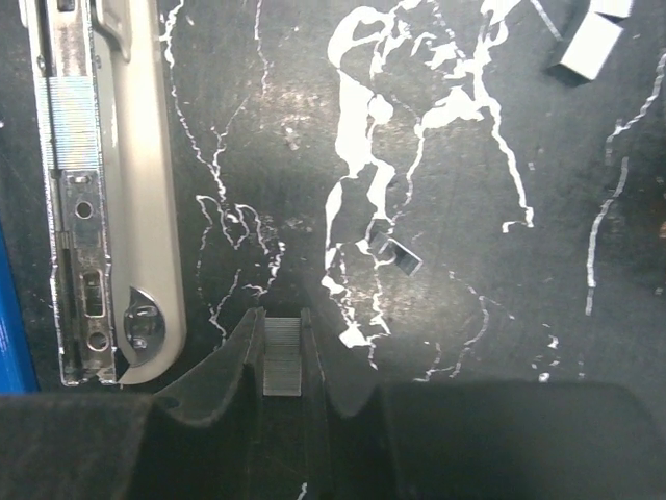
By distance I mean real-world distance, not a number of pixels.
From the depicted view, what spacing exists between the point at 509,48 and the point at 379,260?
7.9 centimetres

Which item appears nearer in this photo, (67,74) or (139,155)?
(67,74)

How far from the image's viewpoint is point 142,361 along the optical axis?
14.4cm

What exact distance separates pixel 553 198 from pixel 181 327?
133mm

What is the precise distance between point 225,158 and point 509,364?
0.403 feet

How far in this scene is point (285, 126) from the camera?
144mm

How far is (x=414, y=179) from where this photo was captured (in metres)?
0.152

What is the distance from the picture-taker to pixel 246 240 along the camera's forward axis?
14.9 cm

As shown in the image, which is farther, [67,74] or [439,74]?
[439,74]

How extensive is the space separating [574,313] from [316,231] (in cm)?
9.6

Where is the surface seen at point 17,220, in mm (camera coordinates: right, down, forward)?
(-105, -10, 140)

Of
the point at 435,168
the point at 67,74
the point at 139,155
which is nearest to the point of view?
the point at 67,74

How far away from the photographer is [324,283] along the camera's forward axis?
0.155m

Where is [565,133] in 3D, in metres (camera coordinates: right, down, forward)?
(0.076, -0.038, 0.155)

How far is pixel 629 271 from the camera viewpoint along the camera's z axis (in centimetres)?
16.6

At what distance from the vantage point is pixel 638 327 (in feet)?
0.558

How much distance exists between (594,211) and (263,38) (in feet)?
0.407

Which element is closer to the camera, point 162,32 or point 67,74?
point 67,74

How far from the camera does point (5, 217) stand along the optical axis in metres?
0.139

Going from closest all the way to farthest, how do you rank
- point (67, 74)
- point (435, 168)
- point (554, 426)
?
point (554, 426), point (67, 74), point (435, 168)

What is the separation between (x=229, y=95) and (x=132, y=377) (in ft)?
0.324

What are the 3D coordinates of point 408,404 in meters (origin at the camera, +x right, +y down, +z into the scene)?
(0.007, 0.014, 0.043)

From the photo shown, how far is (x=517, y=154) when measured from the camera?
0.155 meters
